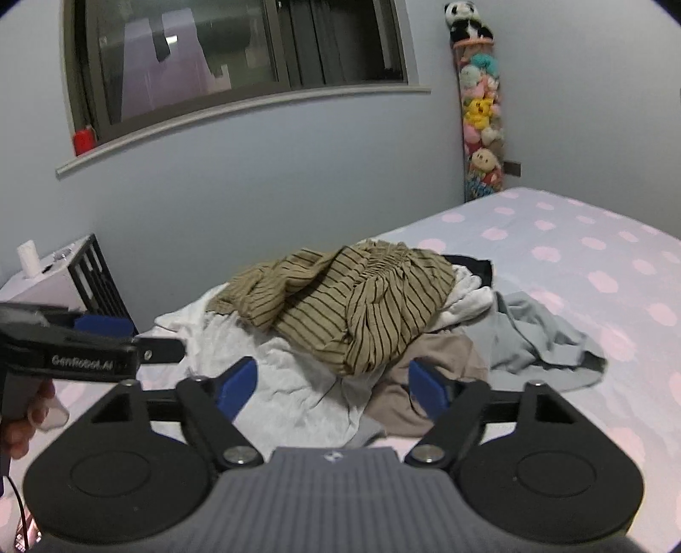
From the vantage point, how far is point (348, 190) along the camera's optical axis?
5.053ft

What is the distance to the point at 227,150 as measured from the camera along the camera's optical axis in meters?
1.167

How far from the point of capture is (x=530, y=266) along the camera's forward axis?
0.536m

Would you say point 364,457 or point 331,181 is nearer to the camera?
point 364,457

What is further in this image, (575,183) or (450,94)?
(450,94)

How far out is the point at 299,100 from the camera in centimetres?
123.2

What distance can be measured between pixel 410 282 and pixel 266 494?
1.070 feet

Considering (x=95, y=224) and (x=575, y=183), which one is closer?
(x=95, y=224)

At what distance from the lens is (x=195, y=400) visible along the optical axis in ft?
0.249

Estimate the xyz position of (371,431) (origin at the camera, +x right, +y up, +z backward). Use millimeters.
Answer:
(38, -156, -310)

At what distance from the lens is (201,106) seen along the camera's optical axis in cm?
110.0

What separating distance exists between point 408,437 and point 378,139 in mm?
1535

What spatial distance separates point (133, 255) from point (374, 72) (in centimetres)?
161.9

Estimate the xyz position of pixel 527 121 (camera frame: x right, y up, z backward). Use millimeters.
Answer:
(1151, 999, -1442)

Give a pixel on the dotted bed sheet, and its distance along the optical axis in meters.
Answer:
(596, 263), 0.497 meters

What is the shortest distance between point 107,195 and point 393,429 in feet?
4.202

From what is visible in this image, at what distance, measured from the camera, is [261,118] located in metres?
1.183

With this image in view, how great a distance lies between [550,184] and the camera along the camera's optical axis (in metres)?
1.499
